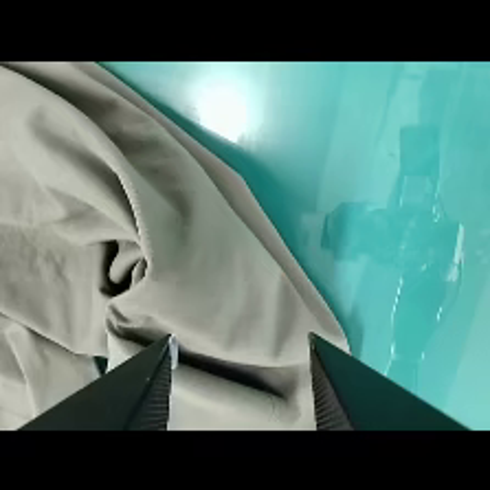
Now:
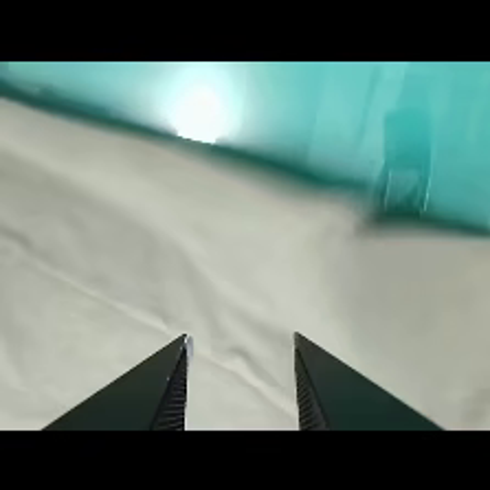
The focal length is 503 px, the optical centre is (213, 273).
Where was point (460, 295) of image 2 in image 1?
out of view
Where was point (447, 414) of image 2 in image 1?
out of view
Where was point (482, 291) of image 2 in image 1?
out of view
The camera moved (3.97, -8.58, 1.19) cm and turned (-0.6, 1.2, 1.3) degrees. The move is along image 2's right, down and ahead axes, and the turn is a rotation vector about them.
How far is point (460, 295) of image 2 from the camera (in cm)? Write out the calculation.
Match in image 1: out of view, so can't triangulate
Depth ≈ 24.1 cm
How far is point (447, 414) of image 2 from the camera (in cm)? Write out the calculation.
Match in image 1: out of view, so can't triangulate
Depth ≈ 26.3 cm
